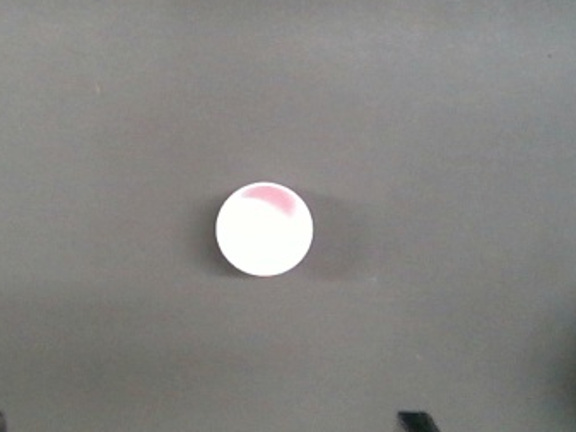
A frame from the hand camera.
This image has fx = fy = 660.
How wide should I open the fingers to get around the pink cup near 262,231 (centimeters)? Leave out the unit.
8
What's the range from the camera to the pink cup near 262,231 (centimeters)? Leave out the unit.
58
